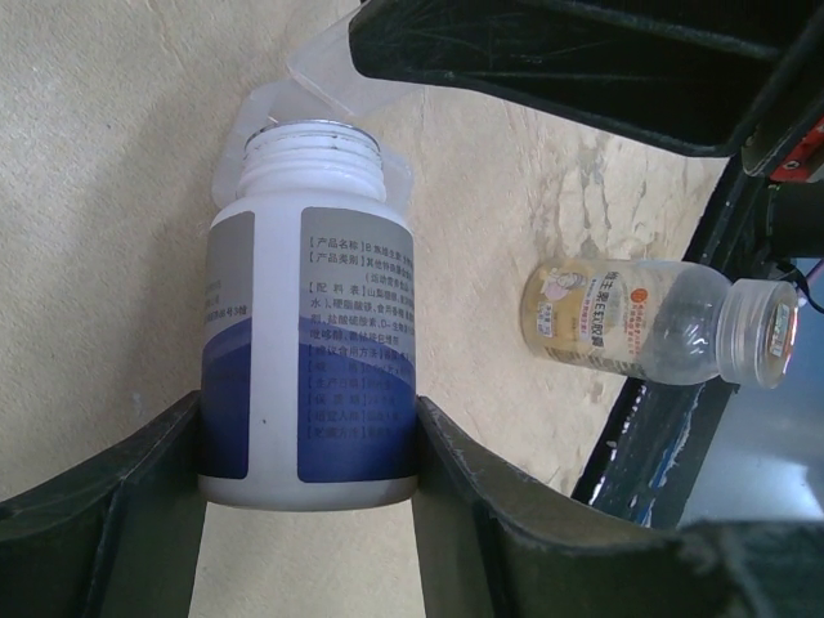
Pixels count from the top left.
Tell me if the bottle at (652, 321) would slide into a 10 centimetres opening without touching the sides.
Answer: yes
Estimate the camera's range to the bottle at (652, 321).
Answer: 21.4 centimetres
